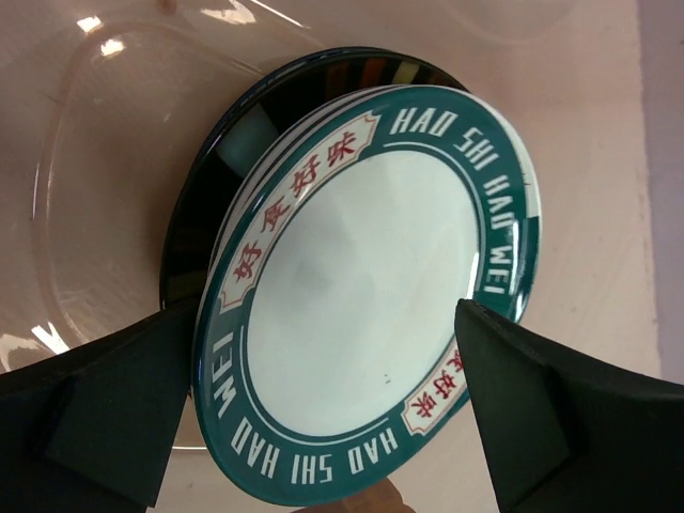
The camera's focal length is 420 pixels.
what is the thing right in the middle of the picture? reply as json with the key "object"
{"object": "plate"}

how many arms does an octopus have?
an octopus has eight arms.

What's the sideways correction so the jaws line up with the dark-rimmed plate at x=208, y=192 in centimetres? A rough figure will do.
left: 5 centimeters

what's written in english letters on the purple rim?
the rim is green, and it says hao shi hao wei

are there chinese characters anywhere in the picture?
yes, in red

